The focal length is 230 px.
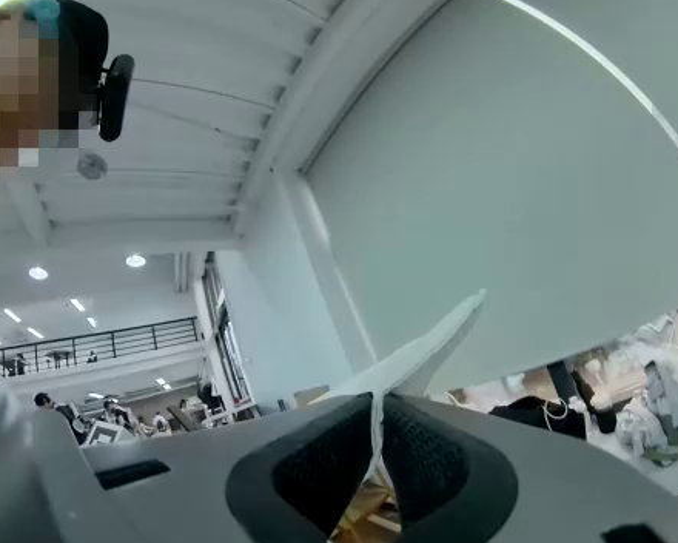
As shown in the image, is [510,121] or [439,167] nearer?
[510,121]

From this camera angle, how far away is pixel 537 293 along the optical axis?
0.679m

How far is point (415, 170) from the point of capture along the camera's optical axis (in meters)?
1.072

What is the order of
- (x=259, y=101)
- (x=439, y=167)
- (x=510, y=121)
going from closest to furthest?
(x=510, y=121), (x=439, y=167), (x=259, y=101)

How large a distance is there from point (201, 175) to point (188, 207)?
0.432 metres

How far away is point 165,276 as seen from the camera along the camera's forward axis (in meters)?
6.637

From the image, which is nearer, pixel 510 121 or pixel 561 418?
pixel 561 418

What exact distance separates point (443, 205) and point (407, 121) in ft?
1.713

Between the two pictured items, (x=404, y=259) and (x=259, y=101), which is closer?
(x=404, y=259)

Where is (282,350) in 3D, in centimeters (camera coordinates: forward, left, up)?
(196.6, 50.0, -68.0)

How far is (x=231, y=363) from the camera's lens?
5.131m

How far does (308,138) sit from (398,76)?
2.538ft

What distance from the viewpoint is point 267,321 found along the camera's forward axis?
2.171m

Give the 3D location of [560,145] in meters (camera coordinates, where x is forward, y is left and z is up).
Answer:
(0.564, -0.779, 0.485)

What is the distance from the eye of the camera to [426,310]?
1.077m

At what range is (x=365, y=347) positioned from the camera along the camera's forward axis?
136.5cm

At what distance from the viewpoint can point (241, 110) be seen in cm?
151.3

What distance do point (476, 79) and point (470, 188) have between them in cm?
53.4

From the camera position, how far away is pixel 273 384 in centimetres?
226.2

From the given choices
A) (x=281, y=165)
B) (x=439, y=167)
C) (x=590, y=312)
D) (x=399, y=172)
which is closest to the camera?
(x=590, y=312)

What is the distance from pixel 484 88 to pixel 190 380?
9.997 meters

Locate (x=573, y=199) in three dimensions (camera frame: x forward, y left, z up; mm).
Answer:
(554, -808, 273)

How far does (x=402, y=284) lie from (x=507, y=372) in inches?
25.95
